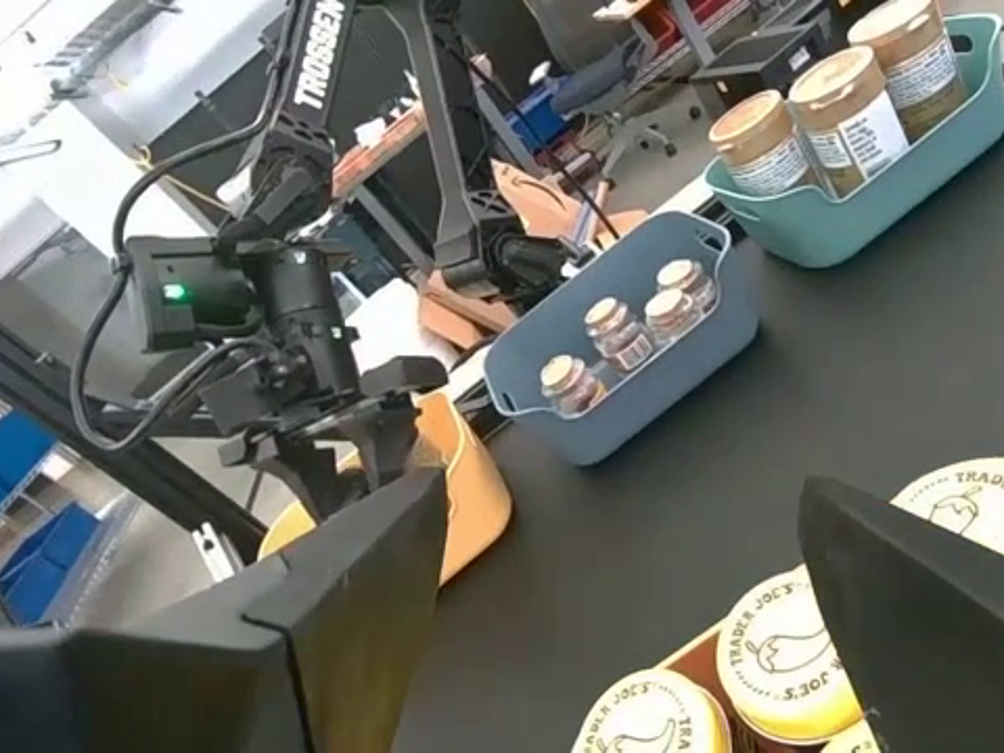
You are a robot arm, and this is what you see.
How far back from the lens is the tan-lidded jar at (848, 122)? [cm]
45.6 centimeters, roughly.

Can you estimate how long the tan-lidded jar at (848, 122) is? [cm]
Probably 8.7 centimeters.

